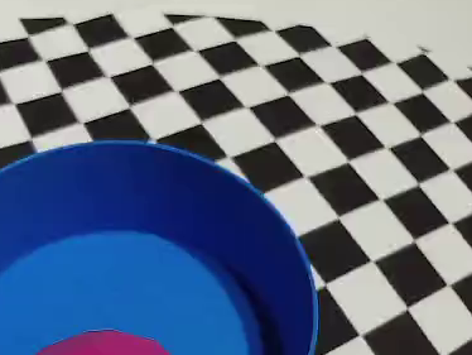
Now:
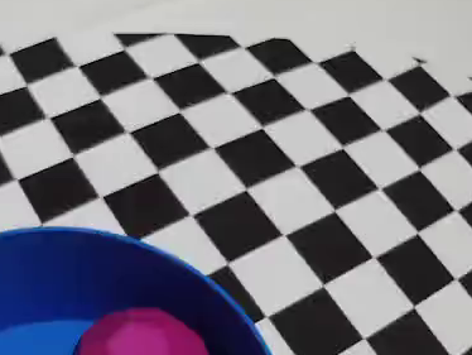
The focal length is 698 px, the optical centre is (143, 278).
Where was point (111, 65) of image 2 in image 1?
[161, 38]
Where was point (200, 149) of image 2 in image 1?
[236, 108]
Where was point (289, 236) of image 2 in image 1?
[310, 178]
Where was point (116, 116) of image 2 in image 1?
[166, 78]
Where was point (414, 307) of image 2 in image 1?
[413, 240]
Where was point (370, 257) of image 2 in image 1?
[379, 199]
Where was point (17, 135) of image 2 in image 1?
[81, 88]
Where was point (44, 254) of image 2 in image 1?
[115, 165]
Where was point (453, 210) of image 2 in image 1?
[449, 169]
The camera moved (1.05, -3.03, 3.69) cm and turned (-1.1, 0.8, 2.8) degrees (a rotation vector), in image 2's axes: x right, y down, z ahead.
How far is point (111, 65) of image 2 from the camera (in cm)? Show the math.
Same point in image 1: (161, 38)
Lens distortion: too large to triangulate
Estimated depth ≈ 24.3 cm
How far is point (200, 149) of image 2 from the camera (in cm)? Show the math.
Same point in image 1: (236, 108)
Lens distortion: too large to triangulate
Estimated depth ≈ 21.9 cm
